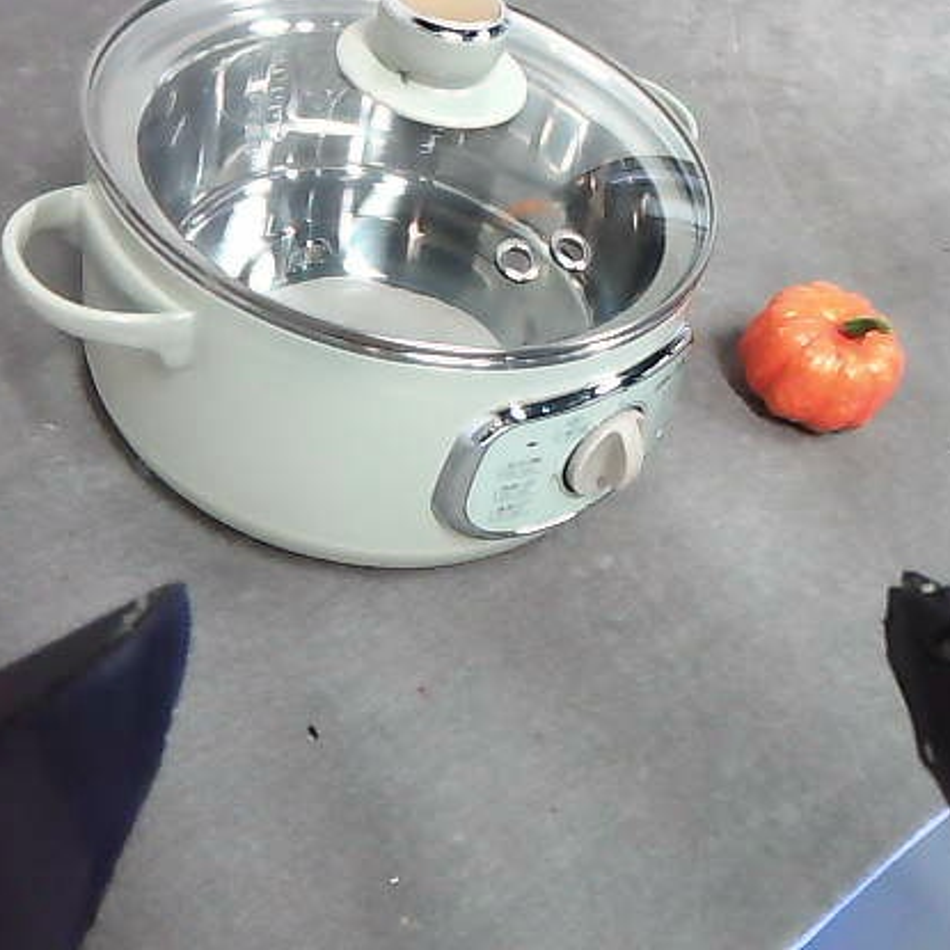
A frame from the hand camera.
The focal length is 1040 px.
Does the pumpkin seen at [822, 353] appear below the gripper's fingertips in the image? no
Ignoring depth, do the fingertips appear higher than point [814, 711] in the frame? yes
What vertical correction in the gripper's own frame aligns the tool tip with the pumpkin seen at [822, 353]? 8.8 cm down
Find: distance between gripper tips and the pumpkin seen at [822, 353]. 41.5 cm
